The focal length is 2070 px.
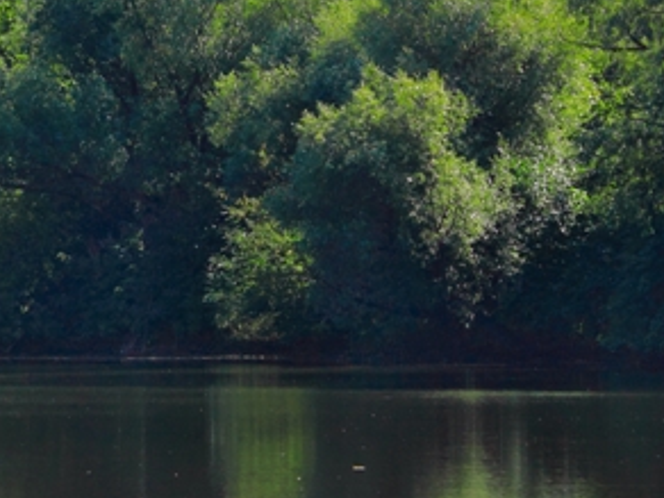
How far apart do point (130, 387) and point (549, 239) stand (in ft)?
55.0

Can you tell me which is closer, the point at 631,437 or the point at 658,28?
the point at 631,437

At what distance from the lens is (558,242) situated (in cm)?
4922

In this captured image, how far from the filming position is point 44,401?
30126mm

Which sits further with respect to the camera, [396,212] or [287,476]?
[396,212]

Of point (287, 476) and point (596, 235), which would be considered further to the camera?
point (596, 235)

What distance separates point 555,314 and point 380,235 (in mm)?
4404

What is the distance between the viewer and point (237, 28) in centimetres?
5718

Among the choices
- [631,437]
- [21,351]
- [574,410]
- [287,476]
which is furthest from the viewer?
[21,351]

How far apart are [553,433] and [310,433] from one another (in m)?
2.55

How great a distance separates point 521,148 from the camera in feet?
165

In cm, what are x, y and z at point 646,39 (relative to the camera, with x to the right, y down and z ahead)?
(650, -435, 4363)

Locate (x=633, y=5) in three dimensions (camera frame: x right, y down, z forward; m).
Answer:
(6.07, -4.93, 42.46)

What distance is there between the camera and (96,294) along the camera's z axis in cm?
5904

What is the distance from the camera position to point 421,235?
47.7 metres

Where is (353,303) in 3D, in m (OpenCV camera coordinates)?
(0.50, 1.28, 49.30)

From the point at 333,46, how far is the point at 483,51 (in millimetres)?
3848

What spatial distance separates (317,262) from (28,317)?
41.9 feet

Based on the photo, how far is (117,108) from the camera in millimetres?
58217

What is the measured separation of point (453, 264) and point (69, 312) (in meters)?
15.7

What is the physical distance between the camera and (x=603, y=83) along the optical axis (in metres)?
54.8

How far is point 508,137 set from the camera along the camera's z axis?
50.4m

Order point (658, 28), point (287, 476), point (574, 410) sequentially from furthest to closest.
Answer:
1. point (658, 28)
2. point (574, 410)
3. point (287, 476)
